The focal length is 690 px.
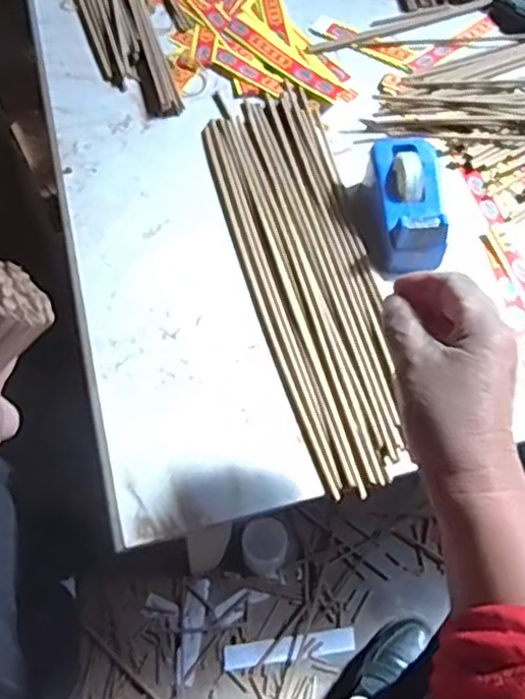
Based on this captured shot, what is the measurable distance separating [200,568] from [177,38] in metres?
0.59

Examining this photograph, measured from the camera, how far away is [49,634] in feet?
2.37

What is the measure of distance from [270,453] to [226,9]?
47.4cm

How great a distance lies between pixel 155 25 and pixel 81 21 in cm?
7.3

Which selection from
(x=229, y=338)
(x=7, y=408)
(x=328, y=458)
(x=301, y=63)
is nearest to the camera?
(x=7, y=408)

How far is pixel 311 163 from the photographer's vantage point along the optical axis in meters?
0.60

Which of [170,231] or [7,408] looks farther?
[170,231]

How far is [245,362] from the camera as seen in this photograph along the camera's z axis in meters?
0.51

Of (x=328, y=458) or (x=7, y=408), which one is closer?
(x=7, y=408)

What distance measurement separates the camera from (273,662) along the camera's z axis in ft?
2.67

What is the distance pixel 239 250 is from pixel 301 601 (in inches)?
18.87

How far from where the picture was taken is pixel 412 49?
67.6 cm

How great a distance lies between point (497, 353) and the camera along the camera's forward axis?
32.1 centimetres

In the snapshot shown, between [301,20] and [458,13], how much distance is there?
0.544 ft

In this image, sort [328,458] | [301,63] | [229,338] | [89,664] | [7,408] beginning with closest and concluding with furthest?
[7,408]
[328,458]
[229,338]
[301,63]
[89,664]

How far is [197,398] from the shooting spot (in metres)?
0.50

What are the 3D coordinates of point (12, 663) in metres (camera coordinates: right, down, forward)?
(-0.167, 0.210, 0.480)

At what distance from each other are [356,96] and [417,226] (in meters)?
0.20

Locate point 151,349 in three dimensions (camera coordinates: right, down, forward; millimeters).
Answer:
(-81, -1, 513)

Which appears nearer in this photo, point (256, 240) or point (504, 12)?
point (256, 240)

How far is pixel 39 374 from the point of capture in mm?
748

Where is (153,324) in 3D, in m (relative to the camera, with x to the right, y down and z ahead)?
(-0.082, -0.020, 0.524)

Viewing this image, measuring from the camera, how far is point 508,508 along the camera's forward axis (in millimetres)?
303
